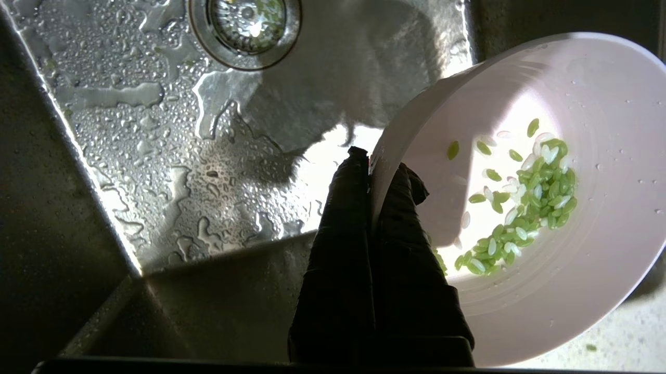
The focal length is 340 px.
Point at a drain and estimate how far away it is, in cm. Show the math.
Location: (246, 29)
Edge pixels: (196, 35), (297, 35)
Size in pixels = 297 − 196 = 101 px
Physical size ≈ 11.1 cm
Distance = focal length × physical size / size in pixels = 340 × 11.1 / 101 = 37.4 cm
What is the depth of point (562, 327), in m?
0.158
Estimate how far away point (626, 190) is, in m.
0.152
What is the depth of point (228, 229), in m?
0.460
